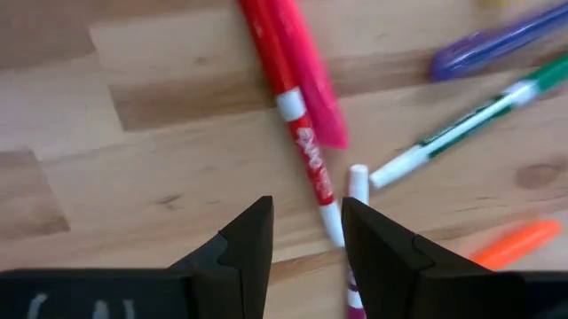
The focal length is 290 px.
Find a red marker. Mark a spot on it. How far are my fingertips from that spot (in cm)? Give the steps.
Where the fingertips would meet: at (312, 212), depth ≈ 11.0 cm
Red marker: at (285, 83), depth ≈ 12.4 cm
Ahead = object depth - fingertip depth = 12.4 - 11.0 = 1.4 cm
Right of the fingertips ≈ -1.0 cm
Down from the fingertips ≈ -5.3 cm
Straight-line distance = √(ahead² + right² + down²) = √(1.4² + (-1.0)² + (-5.3)²) = 5.6 cm
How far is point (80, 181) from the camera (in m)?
0.134
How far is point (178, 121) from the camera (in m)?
0.130
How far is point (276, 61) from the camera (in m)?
0.120
